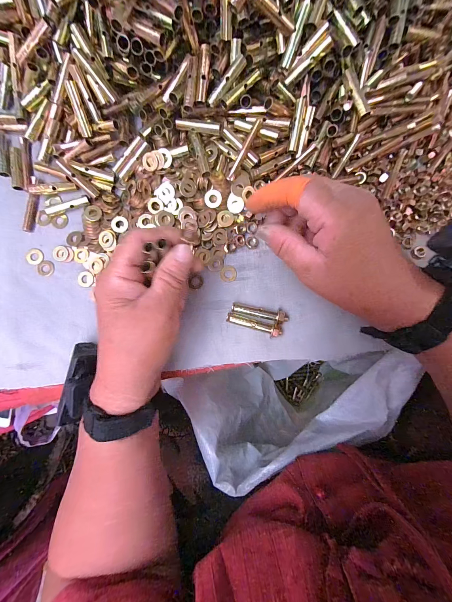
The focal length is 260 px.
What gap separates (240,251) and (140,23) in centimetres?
20.1

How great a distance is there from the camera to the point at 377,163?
0.848 feet

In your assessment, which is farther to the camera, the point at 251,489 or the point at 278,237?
the point at 251,489

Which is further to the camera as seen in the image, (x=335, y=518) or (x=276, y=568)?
(x=335, y=518)

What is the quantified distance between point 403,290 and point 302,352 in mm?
111

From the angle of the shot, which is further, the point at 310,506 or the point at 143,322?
the point at 310,506

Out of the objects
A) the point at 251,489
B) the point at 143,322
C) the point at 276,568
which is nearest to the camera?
the point at 143,322

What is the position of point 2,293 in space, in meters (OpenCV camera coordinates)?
(-0.225, -0.007, 0.260)

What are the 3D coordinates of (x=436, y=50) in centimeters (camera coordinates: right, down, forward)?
(20.1, -23.9, 24.6)

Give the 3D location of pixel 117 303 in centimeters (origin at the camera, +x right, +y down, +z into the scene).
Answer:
(-7.4, 0.2, 17.7)

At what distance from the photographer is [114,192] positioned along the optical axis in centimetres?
27.0

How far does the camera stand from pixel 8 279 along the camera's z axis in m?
0.27

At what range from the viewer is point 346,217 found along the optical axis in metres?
0.16

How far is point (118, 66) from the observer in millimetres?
245

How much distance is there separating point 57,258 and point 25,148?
124 millimetres

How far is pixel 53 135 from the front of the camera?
26.6 cm

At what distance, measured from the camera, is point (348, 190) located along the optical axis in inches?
6.85

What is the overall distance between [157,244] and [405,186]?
9.95 inches

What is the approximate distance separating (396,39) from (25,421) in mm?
593

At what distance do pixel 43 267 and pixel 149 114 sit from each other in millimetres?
186

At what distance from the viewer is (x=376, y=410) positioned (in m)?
0.31

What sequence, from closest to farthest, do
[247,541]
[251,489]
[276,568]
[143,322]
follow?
[143,322]
[276,568]
[247,541]
[251,489]

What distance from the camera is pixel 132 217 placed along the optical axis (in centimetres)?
26.8
